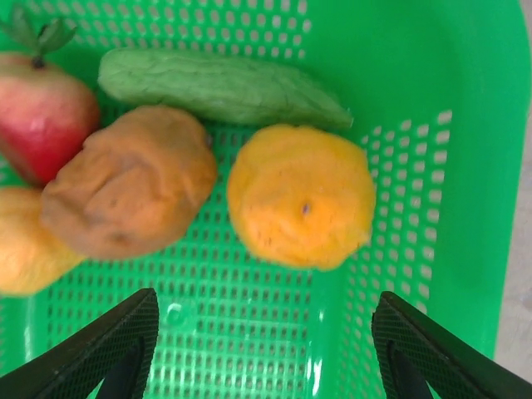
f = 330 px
[request] After the brown potato at (129, 191) and the green elongated vegetable at (220, 87) trade places, the green elongated vegetable at (220, 87) ends up on which side of where it started in the image, right or left?
[reply] left
[request] If the wrist camera were rolled a half turn about its viewing axis before the shot, which side of the brown potato at (129, 191) would the red apple at (41, 112) appear on, right or left?
[reply] right
[request] As a shutter curtain closes across the frame starting from the right, which is hidden last, the red apple at (41, 112) or the green elongated vegetable at (220, 87)?
[reply] the red apple
